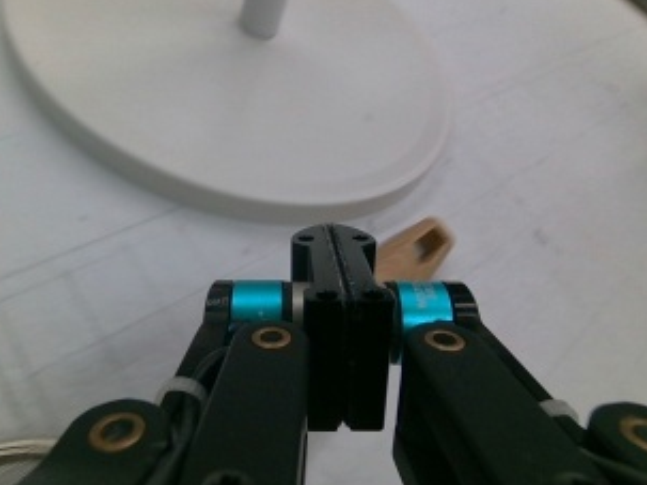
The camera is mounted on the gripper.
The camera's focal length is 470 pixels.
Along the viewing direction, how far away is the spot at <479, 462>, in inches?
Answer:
2.0
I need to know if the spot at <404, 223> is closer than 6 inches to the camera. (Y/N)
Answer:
N
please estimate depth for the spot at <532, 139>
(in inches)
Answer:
10.9
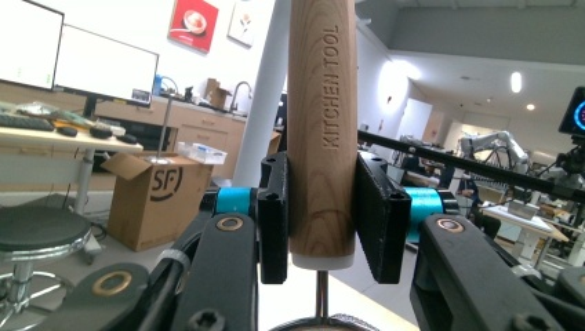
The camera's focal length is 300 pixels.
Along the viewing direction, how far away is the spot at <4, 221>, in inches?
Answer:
37.5
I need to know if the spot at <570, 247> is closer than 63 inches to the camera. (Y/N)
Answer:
N
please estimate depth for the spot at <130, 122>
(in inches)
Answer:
98.8
